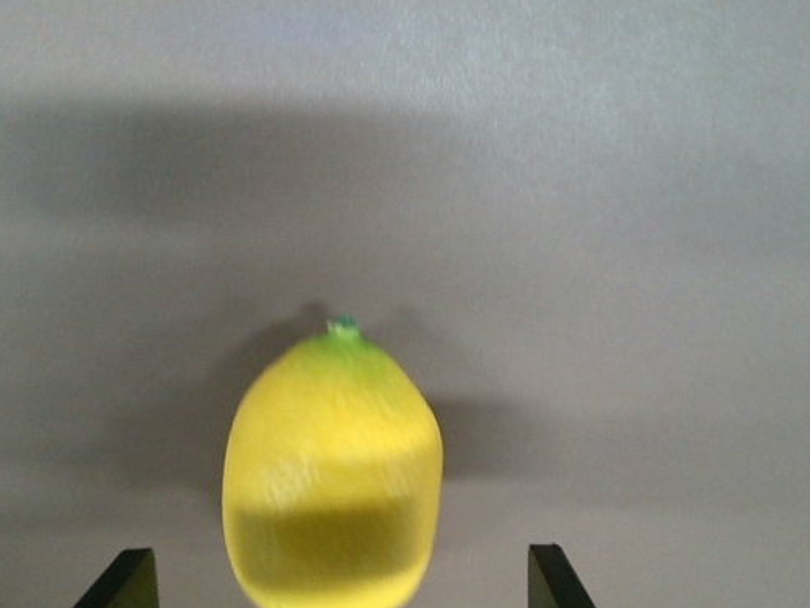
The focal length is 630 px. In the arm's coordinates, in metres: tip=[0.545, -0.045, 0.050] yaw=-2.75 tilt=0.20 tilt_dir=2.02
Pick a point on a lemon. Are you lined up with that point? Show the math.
Lemon: pixel (333, 476)
Spot straight below the gripper: (343, 555)
Error right in the image ≈ -0.001 m
Error up in the image ≈ 0.026 m
Image right, in the arm's axes = (cos(yaw), sin(yaw)) = (cos(-2.75), sin(-2.75)) = (-0.924, -0.382)
Image up, in the arm's axes = (-sin(yaw), cos(yaw)) = (0.382, -0.924)
Move = error right · image right + error up · image up = -0.001 · (-0.924, -0.382) + 0.026 · (0.382, -0.924) = (0.011, -0.024) m
Goal = tip + move = (0.545, -0.045) + (0.011, -0.024) = (0.556, -0.069) m
Length of the move = √(0.011² + (-0.024)²) = 0.026 m
Lined up (within 0.02 m)? 0.026 ≥ 0.02, so no
